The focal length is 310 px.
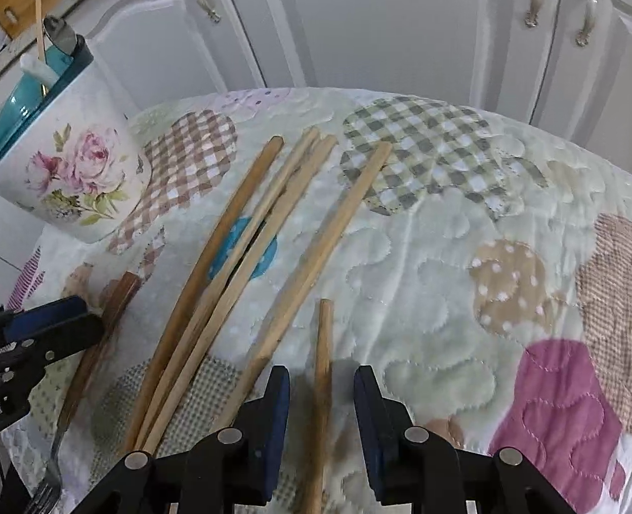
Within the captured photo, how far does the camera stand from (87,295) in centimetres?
17.5

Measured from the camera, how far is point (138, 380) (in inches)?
5.38

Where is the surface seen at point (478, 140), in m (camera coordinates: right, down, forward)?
(0.100, -0.076, 0.167)

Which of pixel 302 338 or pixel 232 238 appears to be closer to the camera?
pixel 302 338

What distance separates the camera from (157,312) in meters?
0.15

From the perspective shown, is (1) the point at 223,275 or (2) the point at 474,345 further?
(1) the point at 223,275

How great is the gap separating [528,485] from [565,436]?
6.8cm

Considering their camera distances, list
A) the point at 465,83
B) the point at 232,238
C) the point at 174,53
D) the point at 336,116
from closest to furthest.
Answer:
the point at 232,238, the point at 336,116, the point at 465,83, the point at 174,53

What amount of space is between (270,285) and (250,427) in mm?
79

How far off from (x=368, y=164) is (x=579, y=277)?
0.431 ft

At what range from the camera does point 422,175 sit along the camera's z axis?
162mm

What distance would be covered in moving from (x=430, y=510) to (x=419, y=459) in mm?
20

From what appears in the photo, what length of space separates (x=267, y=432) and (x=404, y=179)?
0.14 metres

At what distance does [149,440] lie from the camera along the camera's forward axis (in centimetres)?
11.5

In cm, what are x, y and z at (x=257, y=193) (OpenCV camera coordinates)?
(-3.4, -3.8, 17.9)

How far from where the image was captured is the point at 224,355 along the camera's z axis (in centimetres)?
13.5

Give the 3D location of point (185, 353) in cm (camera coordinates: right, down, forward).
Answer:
(-6.3, 4.5, 13.4)

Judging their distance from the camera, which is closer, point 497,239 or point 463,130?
point 497,239

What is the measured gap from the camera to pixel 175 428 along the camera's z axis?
12.1cm

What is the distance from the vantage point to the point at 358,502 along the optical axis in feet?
0.31

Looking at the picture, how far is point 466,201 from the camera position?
149 mm

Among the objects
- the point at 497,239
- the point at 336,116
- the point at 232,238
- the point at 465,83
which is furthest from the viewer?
the point at 465,83

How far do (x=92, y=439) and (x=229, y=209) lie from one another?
16.0cm
